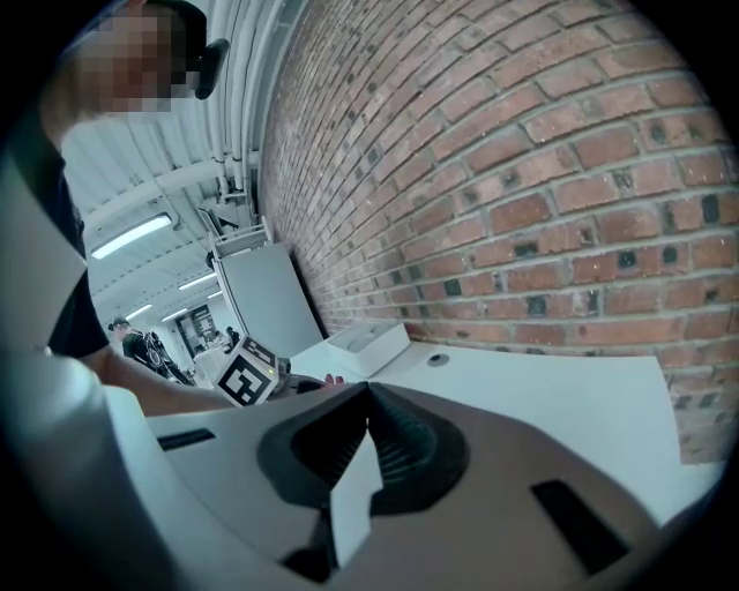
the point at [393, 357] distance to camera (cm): 51
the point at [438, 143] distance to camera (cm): 28
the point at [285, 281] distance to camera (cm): 124
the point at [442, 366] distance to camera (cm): 40
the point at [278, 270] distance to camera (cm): 122
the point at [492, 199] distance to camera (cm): 26
